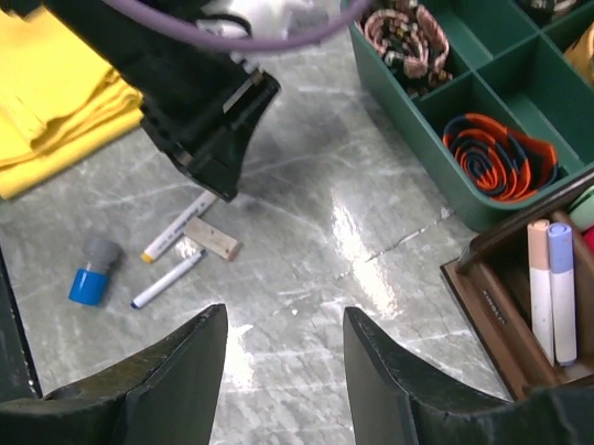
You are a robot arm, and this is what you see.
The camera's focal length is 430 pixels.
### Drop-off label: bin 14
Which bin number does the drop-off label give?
The label gives bin 14.

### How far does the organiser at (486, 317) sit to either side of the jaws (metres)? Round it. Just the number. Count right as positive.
0.15

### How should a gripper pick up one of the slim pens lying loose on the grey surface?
Close the fingers gently across the middle of its barrel, at right angles to its length.

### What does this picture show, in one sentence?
A gripper's dark fingers reach over a shiny grey surface with scattered pens and other small items, a yellow cloth, a green compartmented tray and a brown box holding markers.

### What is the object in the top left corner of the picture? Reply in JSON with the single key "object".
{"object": "folded yellow cloth"}

